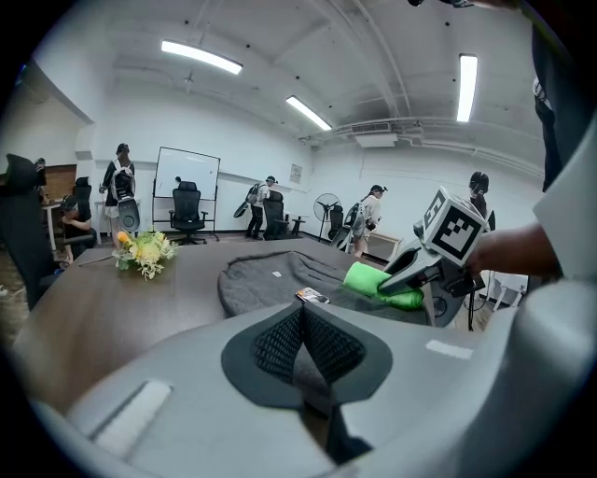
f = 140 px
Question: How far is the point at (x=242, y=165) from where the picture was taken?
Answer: 9.6 feet

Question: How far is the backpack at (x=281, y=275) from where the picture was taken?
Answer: 1.2 feet

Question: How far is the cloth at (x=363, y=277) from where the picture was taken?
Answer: 0.8 feet

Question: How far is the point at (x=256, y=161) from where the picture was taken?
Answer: 10.2 feet

